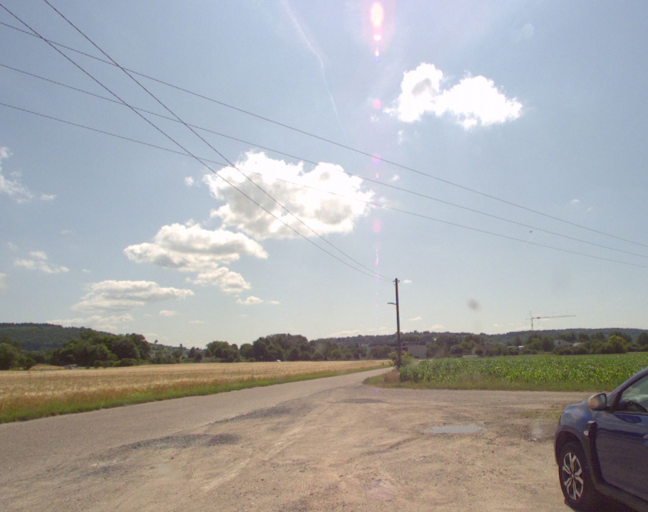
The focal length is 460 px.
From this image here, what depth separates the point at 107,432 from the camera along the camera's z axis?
383 inches

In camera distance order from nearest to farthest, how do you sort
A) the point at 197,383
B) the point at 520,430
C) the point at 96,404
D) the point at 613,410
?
1. the point at 613,410
2. the point at 520,430
3. the point at 96,404
4. the point at 197,383

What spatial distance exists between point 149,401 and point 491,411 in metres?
11.7

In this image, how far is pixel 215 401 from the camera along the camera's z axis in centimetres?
1608

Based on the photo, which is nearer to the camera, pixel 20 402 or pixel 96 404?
pixel 20 402

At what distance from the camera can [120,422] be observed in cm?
1131

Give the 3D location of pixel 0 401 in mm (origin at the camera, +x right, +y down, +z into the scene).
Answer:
(-8866, 4028, 13348)

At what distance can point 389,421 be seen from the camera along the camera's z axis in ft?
33.7

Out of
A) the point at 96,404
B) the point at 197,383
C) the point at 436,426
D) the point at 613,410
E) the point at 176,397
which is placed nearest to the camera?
the point at 613,410

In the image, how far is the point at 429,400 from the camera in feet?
48.7

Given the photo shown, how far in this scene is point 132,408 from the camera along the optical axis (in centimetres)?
1447

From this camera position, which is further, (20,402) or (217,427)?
(20,402)

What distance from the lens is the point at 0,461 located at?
7104mm

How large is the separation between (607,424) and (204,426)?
343 inches

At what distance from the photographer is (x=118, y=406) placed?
1495 centimetres

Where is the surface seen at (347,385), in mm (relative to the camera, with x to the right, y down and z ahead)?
(1280, 6754, 23950)

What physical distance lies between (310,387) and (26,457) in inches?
625

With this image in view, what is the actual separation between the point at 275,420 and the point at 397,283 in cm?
3111

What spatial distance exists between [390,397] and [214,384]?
10583 mm

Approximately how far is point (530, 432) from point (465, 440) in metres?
1.46

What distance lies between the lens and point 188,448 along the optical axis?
789 centimetres

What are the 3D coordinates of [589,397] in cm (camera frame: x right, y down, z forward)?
(244, 125, 386)

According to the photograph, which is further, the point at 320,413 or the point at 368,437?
the point at 320,413
